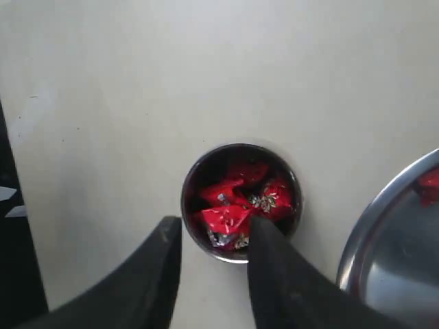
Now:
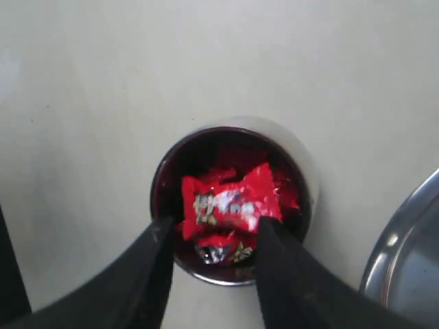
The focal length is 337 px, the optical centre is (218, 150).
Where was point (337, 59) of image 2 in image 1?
[317, 96]
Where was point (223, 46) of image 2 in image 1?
[229, 84]
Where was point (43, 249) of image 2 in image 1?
[66, 253]
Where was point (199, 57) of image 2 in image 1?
[209, 91]
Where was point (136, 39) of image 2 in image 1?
[157, 76]
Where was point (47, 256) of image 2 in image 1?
[69, 259]
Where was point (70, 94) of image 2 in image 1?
[99, 119]
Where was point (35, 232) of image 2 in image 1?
[59, 238]
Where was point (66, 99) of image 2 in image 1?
[95, 123]
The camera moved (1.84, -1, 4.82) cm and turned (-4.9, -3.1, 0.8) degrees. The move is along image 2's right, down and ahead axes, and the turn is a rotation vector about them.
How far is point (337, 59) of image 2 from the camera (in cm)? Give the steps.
Match in image 1: (317, 96)
Lens distortion: small
Without the rotation = (317, 96) rotated by (4.9, 3.1, -0.8) degrees = (338, 63)
Shift in y = 63 - 59 = 4 px, too small to triangulate
Depth ≈ 19.2 cm
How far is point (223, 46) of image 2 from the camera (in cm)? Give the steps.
Match in image 1: (229, 84)
Lens distortion: small
Without the rotation = (229, 84) rotated by (4.9, 3.1, -0.8) degrees = (247, 53)
Shift in x = 247 - 223 = 24 px
Pixels from centre = 247 - 218 = 29 px
Depth = (focal length * move right - pixels from centre * move ahead) / shift = (337 * 1.84 - 29 * 4.82) / 24 = (620.08 - 139.78) / 24 = 480.3 / 24 = 20.0 cm
